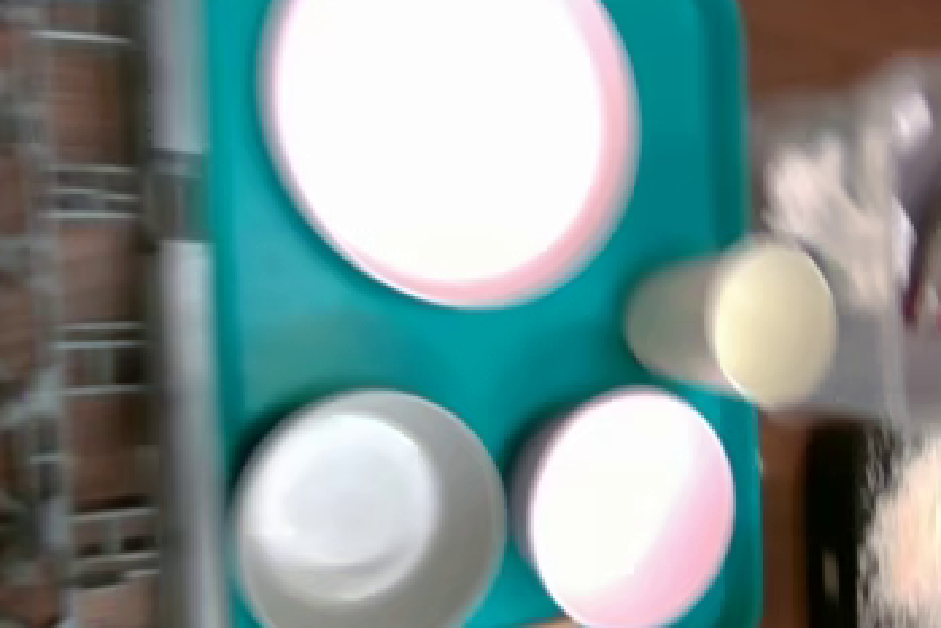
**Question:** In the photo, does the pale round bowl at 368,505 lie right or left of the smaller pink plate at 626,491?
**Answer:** left

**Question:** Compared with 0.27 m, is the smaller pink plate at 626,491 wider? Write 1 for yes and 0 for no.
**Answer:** 0

